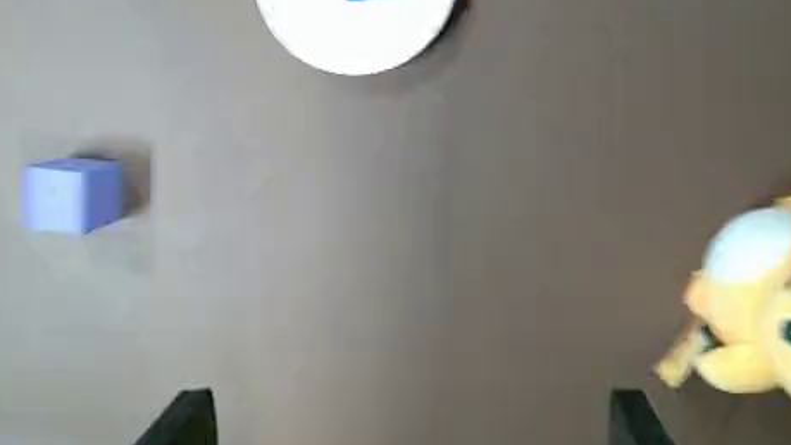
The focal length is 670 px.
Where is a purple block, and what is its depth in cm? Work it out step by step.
Pixel: (71, 194)
Endpoints: (73, 159), (73, 233)
Size in the image = 233 - 159 = 74 px
Real size: about 7.0 cm
Distance from the camera = focal length * real size / size in the image = 670 * 7.0 / 74 = 63.4 cm
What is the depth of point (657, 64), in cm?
59.8
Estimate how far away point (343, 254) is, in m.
0.655
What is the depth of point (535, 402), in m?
0.655
